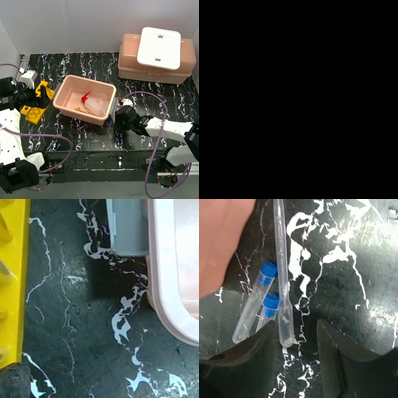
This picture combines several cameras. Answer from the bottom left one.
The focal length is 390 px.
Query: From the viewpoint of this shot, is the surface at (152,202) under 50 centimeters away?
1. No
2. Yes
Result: 2.
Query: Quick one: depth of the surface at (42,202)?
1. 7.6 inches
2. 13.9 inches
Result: 2.
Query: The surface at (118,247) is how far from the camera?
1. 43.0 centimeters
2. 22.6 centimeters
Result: 2.
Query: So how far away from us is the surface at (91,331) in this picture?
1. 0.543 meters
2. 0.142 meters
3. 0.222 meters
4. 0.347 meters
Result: 4.
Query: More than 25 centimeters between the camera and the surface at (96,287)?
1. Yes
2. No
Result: 1.
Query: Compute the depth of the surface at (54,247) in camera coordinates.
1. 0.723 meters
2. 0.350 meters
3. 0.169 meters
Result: 2.
